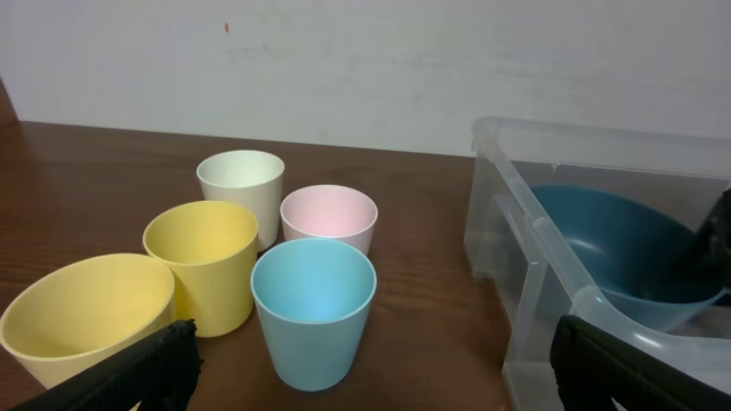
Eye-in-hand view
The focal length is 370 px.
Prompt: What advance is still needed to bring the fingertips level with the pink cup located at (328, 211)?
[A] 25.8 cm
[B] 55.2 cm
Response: [A] 25.8 cm

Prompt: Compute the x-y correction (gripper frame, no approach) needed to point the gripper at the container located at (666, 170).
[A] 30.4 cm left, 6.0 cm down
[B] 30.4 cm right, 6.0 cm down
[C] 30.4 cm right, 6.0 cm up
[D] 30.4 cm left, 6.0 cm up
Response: [B] 30.4 cm right, 6.0 cm down

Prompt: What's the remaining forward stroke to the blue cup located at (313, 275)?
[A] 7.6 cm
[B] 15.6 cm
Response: [B] 15.6 cm

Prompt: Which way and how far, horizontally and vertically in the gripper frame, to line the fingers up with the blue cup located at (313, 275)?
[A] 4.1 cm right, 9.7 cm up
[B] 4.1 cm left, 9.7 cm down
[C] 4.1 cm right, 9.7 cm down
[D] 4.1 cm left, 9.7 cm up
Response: [B] 4.1 cm left, 9.7 cm down

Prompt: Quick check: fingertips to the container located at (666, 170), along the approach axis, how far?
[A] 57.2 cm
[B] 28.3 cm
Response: [B] 28.3 cm

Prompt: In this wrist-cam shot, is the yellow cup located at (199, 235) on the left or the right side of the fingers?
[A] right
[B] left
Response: [B] left

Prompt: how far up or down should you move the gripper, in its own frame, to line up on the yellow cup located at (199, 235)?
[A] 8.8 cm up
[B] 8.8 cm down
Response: [B] 8.8 cm down

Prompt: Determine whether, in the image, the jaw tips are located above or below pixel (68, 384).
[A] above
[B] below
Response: [A] above

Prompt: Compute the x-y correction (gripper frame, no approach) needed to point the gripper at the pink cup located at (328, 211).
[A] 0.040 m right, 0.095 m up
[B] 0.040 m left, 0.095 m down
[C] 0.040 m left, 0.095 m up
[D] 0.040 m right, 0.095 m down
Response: [B] 0.040 m left, 0.095 m down

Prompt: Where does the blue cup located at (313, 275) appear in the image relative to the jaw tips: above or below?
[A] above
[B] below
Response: [A] above

